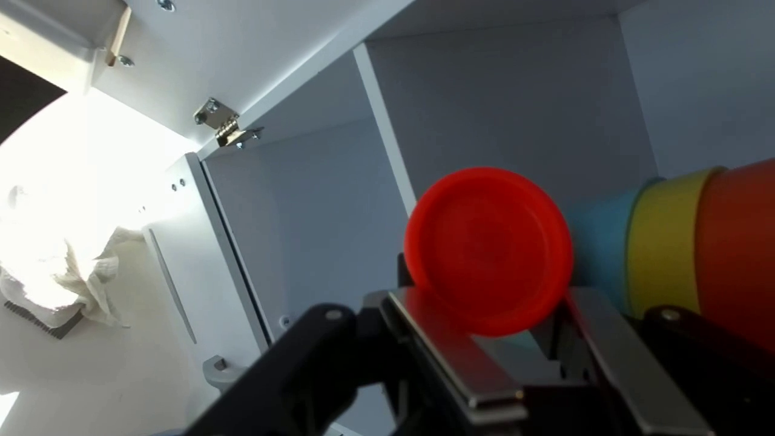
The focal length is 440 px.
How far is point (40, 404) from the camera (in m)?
0.59
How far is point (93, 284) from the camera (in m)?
0.59
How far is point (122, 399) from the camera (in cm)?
64.3
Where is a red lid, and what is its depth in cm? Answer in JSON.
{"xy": [488, 249], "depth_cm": 12.9}
